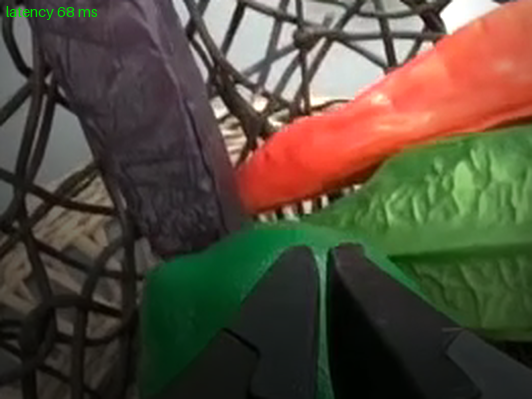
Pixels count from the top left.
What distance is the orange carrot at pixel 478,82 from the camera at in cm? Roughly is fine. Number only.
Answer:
18
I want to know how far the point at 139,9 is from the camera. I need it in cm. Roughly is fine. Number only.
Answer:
16
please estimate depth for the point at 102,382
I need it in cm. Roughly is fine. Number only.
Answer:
21
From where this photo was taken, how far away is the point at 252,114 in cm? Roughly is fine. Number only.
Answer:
22
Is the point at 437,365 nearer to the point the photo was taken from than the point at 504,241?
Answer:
Yes
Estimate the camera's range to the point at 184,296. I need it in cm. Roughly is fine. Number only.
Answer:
14
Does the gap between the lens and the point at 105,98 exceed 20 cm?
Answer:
No
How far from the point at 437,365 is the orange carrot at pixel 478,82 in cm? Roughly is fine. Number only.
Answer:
13
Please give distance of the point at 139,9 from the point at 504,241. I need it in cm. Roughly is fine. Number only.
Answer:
10
